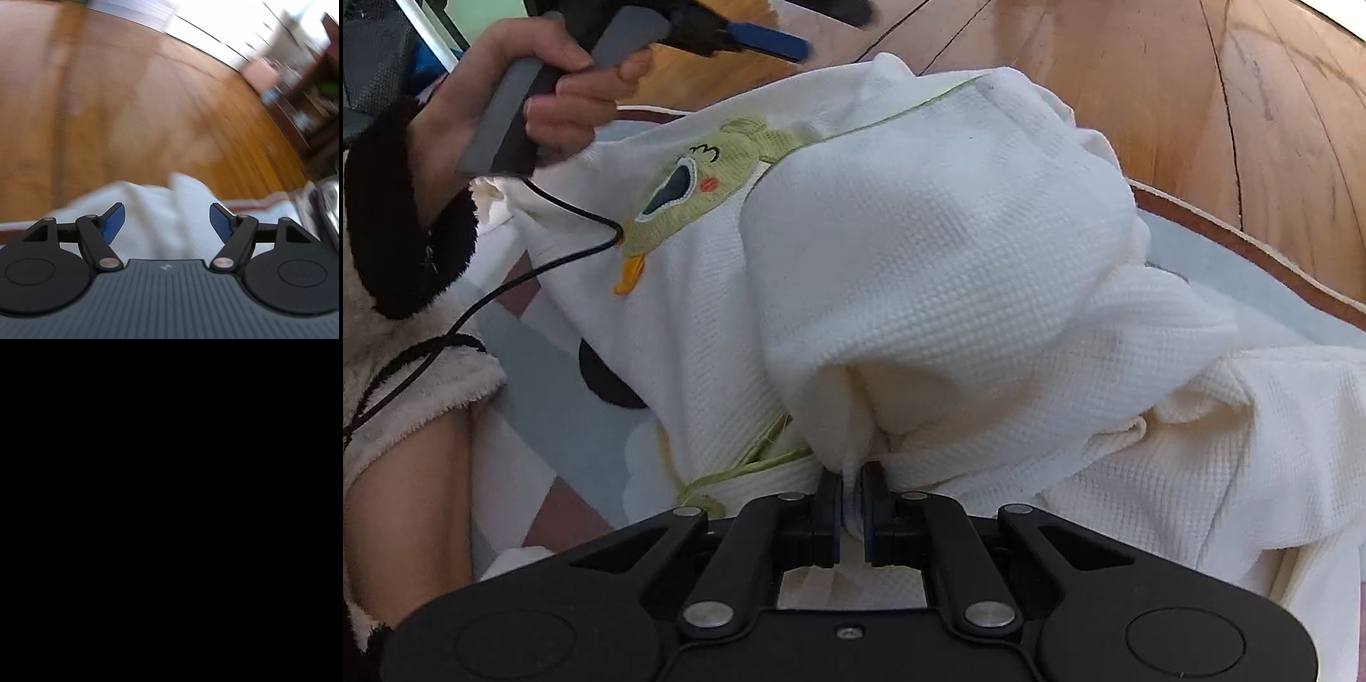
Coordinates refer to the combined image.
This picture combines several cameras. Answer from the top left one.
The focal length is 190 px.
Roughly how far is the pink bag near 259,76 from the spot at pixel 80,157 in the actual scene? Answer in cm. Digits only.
128.8
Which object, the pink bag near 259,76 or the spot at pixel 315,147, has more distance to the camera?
pink bag near 259,76
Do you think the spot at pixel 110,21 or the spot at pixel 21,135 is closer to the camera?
spot at pixel 21,135
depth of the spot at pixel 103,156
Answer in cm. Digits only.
24.0
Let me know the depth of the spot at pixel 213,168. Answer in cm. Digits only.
35.0
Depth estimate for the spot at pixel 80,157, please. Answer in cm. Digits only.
22.0
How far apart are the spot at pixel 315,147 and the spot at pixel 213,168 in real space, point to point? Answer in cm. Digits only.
84.1
